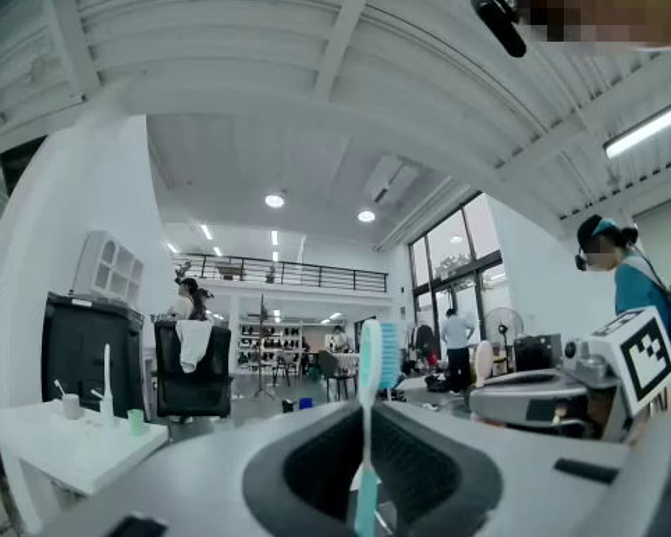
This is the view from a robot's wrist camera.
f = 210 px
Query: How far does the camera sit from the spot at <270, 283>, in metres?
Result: 6.059 metres
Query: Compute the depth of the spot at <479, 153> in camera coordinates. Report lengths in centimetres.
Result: 155.0 centimetres
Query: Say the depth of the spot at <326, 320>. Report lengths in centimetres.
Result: 672.4 centimetres
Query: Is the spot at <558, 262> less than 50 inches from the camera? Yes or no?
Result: no
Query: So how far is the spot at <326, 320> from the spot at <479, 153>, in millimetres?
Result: 6089 millimetres
